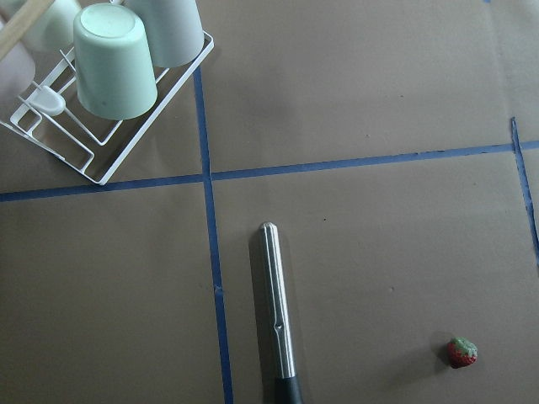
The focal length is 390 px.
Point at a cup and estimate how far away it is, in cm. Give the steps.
Pixel: (116, 88)
Edge pixels: (76, 65), (150, 57)
Apparent size = sqrt((150 - 76)^2 + (65 - 57)^2) = 74 px
Real size ≈ 6.4 cm
Distance from the camera = focal length * real size / apparent size = 390 * 6.4 / 74 = 33.7 cm
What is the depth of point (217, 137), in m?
0.479
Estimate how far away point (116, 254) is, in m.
0.450
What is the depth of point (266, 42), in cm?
50.1
